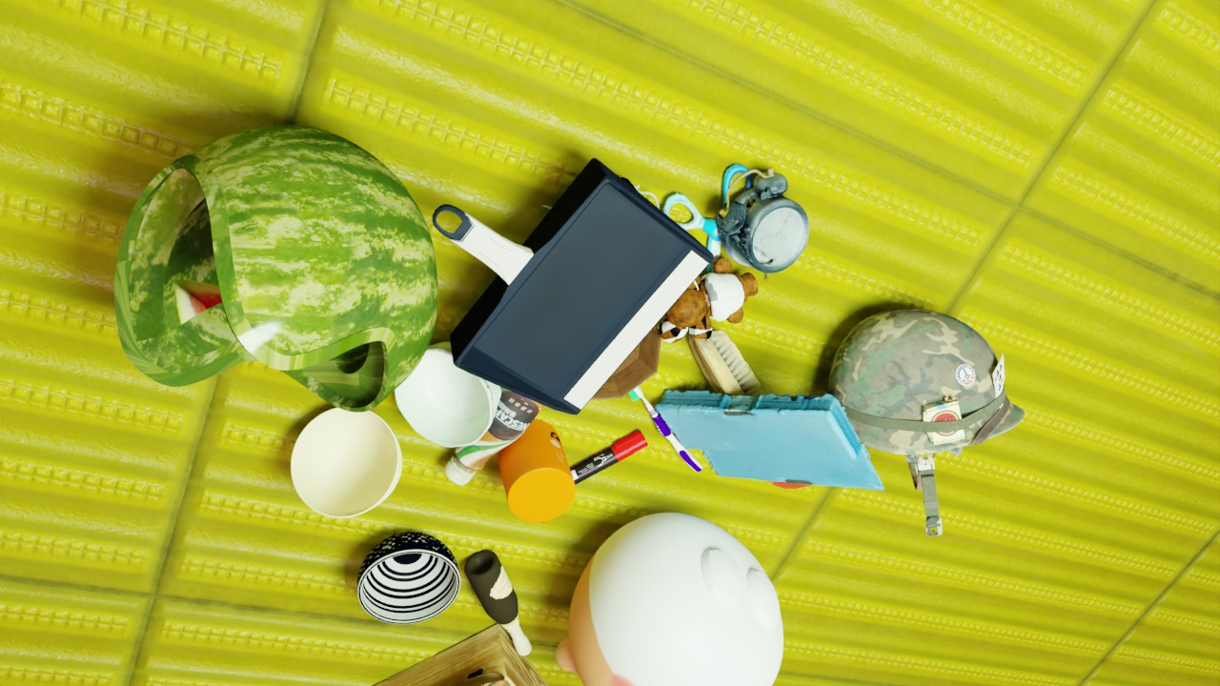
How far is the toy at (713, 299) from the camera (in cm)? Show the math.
Edge pixels: (732, 263), (661, 337)
True span: about 11.4 cm
Apparent span = sqrt((732 - 661)^2 + (337 - 263)^2) = 103 px
Focal length: about 870 px
Depth = focal length * true span / apparent span = 870 * 11.4 / 103 = 96.3 cm
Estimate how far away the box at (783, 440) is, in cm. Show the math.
Edge pixels: (656, 405), (883, 488)
True span: about 28.5 cm
Apparent span = sqrt((883 - 656)^2 + (488 - 405)^2) = 242 px
Depth = focal length * true span / apparent span = 870 * 28.5 / 242 = 102.5 cm
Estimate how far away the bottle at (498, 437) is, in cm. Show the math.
Edge pixels: (525, 397), (456, 484)
True span: about 12.7 cm
Apparent span = sqrt((525 - 456)^2 + (484 - 397)^2) = 111 px
Depth = focal length * true span / apparent span = 870 * 12.7 / 111 = 99.5 cm
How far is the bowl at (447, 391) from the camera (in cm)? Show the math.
Edge pixels: (409, 374), (486, 432)
True span: about 10.4 cm
Apparent span = sqrt((486 - 409)^2 + (432 - 374)^2) = 96 px
Depth = focal length * true span / apparent span = 870 * 10.4 / 96 = 94.2 cm
